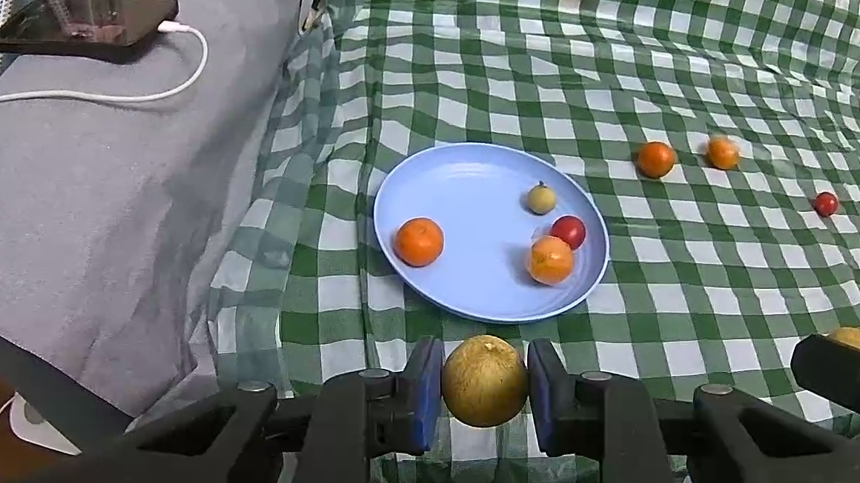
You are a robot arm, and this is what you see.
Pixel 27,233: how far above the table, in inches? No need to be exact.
Its height is 6 inches.
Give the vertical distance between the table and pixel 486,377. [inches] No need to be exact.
It's 9 inches up.
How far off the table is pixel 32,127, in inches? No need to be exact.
Its height is 6 inches.
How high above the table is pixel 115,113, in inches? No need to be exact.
It's 6 inches up.
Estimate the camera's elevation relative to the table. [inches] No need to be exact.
The camera is at 14 inches.
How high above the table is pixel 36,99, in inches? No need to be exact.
It's 7 inches up.
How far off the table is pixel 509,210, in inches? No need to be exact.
Its height is 0 inches.
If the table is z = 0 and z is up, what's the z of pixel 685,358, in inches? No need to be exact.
It's 0 inches up.
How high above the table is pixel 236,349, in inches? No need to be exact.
Its height is 2 inches.
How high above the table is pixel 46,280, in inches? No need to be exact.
Its height is 6 inches.
